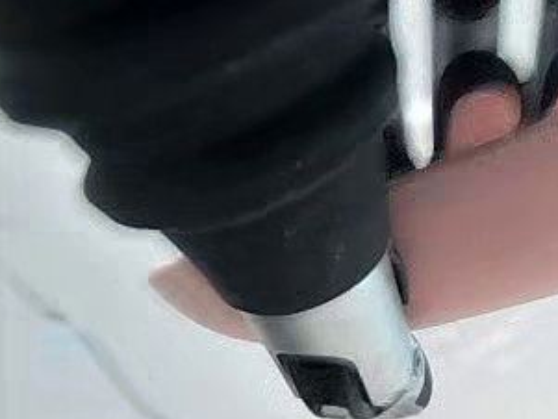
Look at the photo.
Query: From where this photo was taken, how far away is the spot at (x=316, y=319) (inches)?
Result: roughly 3.3 inches
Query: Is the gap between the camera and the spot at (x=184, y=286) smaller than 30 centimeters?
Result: yes
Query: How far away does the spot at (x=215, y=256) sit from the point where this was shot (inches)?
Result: roughly 2.8 inches
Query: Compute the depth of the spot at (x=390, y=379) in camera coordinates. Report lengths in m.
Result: roughly 0.098 meters
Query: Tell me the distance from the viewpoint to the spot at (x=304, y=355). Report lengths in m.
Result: roughly 0.090 meters
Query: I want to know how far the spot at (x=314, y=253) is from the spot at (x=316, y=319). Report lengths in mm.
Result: roughly 15 millimeters
